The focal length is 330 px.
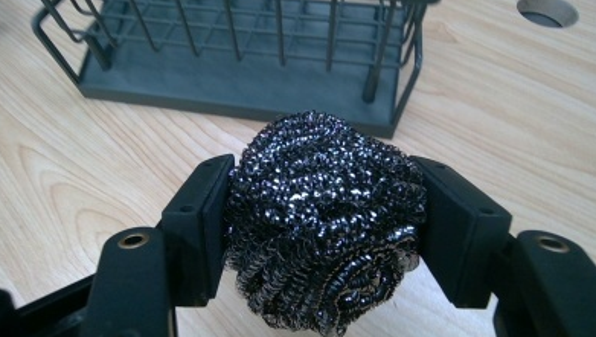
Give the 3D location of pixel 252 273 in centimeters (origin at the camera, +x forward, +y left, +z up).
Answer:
(8.1, 1.1, -2.6)

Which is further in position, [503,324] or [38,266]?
[38,266]

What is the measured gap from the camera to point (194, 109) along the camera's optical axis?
0.233 meters

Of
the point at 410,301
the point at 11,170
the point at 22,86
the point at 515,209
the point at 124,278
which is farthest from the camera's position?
the point at 22,86

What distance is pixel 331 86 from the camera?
22.3 cm

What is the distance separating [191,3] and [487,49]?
236 millimetres

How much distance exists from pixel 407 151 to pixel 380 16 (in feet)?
0.353

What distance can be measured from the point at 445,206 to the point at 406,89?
123 mm

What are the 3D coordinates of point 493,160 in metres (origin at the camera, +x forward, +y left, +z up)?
(0.212, -0.124, 0.005)

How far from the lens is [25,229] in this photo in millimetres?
192

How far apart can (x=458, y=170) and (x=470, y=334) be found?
3.73 inches

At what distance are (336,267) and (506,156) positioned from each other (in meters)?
0.192

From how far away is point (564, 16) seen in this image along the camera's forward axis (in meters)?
0.303

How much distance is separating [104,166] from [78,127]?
4.5 centimetres

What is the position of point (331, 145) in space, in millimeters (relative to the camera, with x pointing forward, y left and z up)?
(86, -9, 6)

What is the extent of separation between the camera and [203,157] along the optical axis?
0.708 feet

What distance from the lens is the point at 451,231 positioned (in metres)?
0.078

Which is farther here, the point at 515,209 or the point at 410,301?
the point at 515,209

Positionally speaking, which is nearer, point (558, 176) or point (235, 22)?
point (558, 176)

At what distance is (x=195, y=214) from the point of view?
7.0cm

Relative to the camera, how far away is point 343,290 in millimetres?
73

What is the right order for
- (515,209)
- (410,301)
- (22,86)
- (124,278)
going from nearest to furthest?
(124,278), (410,301), (515,209), (22,86)

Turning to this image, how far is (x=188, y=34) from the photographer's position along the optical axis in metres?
0.210
